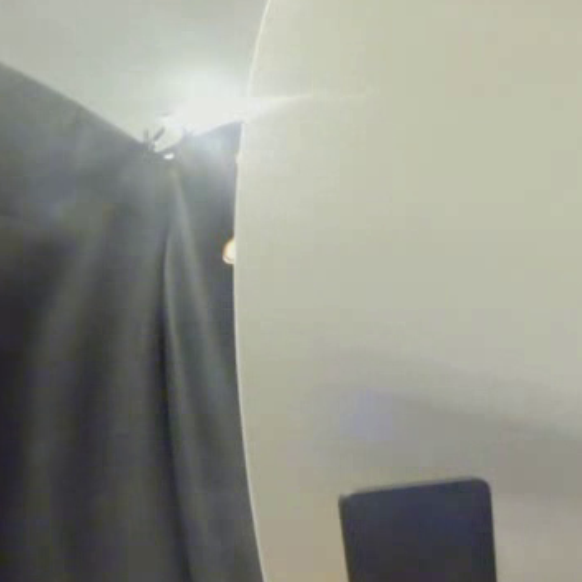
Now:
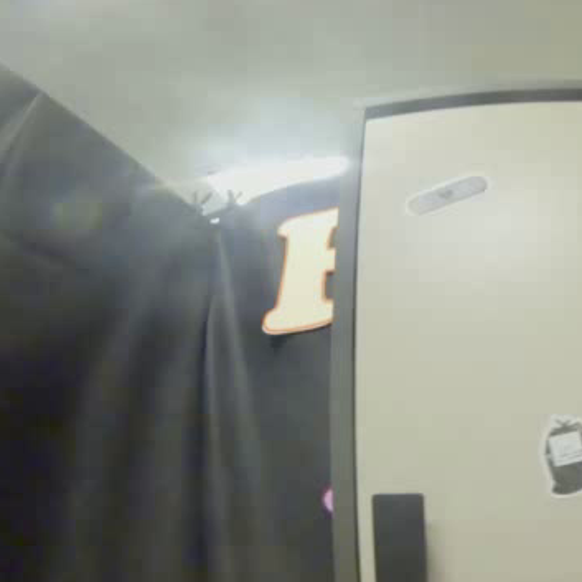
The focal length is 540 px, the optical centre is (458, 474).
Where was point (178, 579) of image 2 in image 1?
[154, 534]
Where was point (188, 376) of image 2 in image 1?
[148, 315]
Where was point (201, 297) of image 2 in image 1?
[157, 230]
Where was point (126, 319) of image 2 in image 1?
[76, 261]
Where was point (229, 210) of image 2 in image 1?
[183, 144]
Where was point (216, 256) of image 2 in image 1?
[171, 189]
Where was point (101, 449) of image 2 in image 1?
[57, 402]
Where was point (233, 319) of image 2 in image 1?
[192, 249]
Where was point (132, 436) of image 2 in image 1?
[90, 384]
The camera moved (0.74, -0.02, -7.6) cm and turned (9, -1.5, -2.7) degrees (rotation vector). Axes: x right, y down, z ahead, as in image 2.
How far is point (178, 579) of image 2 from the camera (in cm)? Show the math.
In image 1: (154, 534)
Lens distortion: too large to triangulate
Estimated depth ≈ 86.2 cm
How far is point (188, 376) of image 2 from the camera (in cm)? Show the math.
In image 1: (148, 315)
Lens distortion: too large to triangulate
Estimated depth ≈ 92.5 cm
